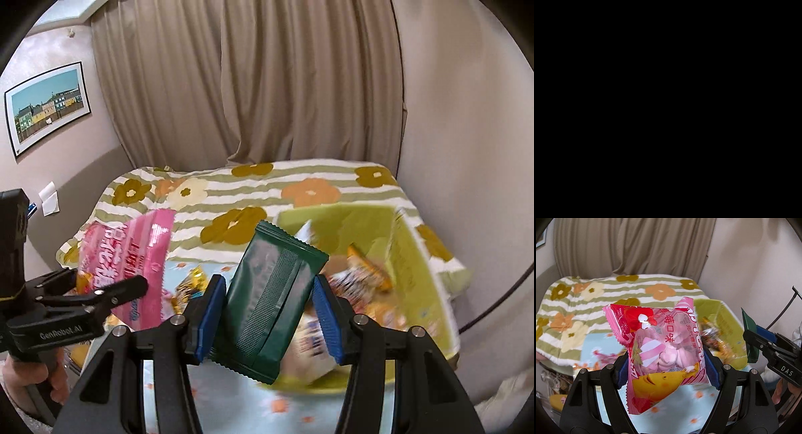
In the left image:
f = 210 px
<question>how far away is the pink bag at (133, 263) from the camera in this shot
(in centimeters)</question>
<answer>around 14.9 cm</answer>
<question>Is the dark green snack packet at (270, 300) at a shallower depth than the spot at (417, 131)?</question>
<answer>yes</answer>
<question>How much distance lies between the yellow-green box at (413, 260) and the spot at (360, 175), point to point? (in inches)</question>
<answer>around 35.1 in</answer>
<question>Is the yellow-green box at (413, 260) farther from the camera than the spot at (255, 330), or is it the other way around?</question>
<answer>the yellow-green box at (413, 260)</answer>
